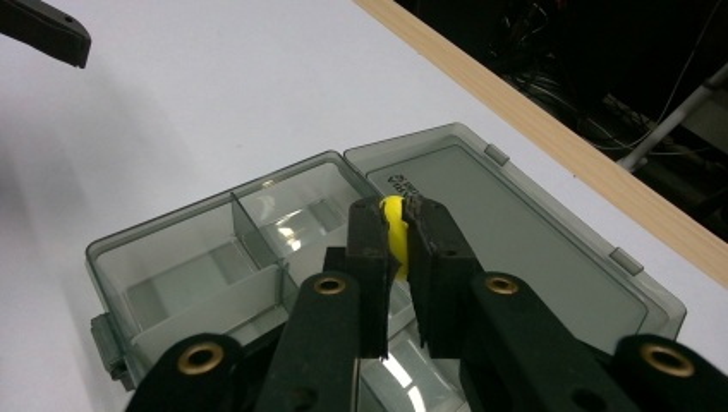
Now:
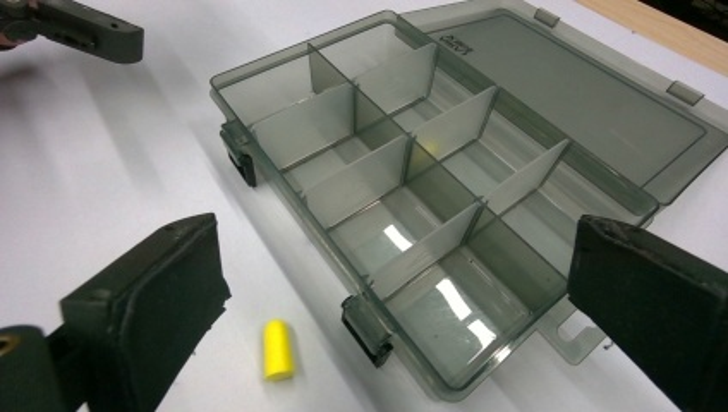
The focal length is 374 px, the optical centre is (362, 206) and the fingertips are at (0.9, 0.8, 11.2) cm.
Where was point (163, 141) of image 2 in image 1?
[15, 303]
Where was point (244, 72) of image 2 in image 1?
[138, 232]
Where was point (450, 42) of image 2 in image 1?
[395, 180]
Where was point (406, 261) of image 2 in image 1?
out of view
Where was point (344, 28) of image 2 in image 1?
[278, 173]
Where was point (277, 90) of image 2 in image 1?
[191, 236]
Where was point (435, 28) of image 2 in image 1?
[381, 165]
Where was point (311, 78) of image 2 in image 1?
[233, 223]
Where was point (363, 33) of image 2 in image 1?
[301, 173]
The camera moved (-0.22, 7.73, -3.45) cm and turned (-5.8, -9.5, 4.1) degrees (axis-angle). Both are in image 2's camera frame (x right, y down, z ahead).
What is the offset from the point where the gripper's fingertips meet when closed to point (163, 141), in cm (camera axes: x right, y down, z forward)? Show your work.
In image 1: (15, 303)
Lens distortion: small
With the camera's turn undone = (15, 303) rotated by (5.8, 9.5, -4.1) degrees = (127, 273)
Parallax in y = 273 - 141 = 132 px
Pixels from centre = 273 - 206 = 67 px
Depth = (focal length · move down - pixels from centre · move ahead) / parallax = (374 · 7.73 - 67 · (-3.45)) / 132 = (2891.02 - (-231.15)) / 132 = 3122.17 / 132 = 23.7 cm
Right of the camera = (x - centre x) · depth / focal length = (163 - 362) · 23.7 / 374 = -12.6 cm
Down from the camera = (y - centre y) · depth / focal length = (141 - 206) · 23.7 / 374 = -4.1 cm
Offset = (right, down, depth) - fingertips = (-12.6, -4.1, 23.7) - (0.9, 0.8, 11.2) = (-13.5, -4.9, 12.5) cm
Is that point where the fingertips would close? no
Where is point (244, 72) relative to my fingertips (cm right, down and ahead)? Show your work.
In image 1: (138, 232)
Lens distortion: small
With the camera's turn undone = (138, 232) rotated by (5.8, 9.5, -4.1) degrees = (217, 206)
Parallax in y = 206 - 72 = 134 px
Pixels from centre = 206 - 206 = 0 px
Depth = (focal length · move down - pixels from centre · move ahead) / parallax = (374 · 7.73 - 0 · (-3.45)) / 134 = (2891.02 - 0) / 134 = 2891.02 / 134 = 21.6 cm
Right of the camera = (x - centre x) · depth / focal length = (244 - 362) · 21.6 / 374 = -6.8 cm
Down from the camera = (y - centre y) · depth / focal length = (72 - 206) · 21.6 / 374 = -7.7 cm
Offset = (right, down, depth) - fingertips = (-6.8, -7.7, 21.6) - (0.9, 0.8, 11.2) = (-7.7, -8.5, 10.4) cm
Is that point where the fingertips would close? no
